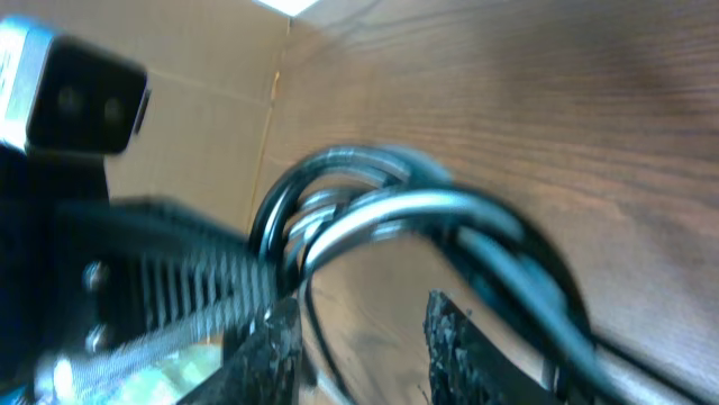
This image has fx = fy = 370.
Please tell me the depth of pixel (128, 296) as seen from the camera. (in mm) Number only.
123

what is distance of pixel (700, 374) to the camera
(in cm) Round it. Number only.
21

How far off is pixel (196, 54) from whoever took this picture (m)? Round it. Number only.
0.77

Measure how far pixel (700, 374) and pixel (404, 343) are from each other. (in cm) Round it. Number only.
25

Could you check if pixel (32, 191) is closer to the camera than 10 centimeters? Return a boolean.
false

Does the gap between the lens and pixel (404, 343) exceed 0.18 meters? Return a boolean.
true

